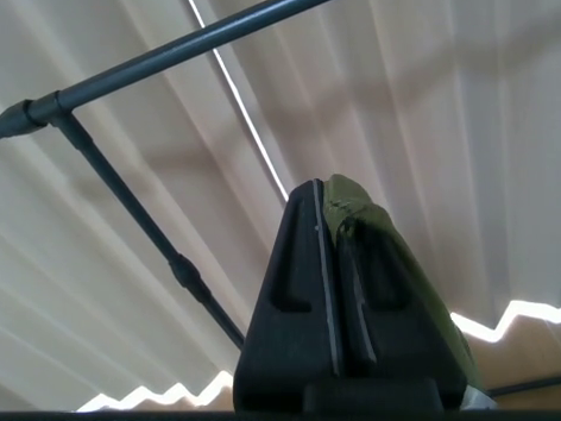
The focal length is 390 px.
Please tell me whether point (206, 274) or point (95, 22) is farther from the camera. point (206, 274)
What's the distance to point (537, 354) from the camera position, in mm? 1045 mm
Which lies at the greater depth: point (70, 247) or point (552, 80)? point (70, 247)
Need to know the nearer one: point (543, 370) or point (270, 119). point (270, 119)
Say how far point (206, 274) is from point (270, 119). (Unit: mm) 466 mm
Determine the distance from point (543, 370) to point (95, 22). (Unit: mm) 1321 mm
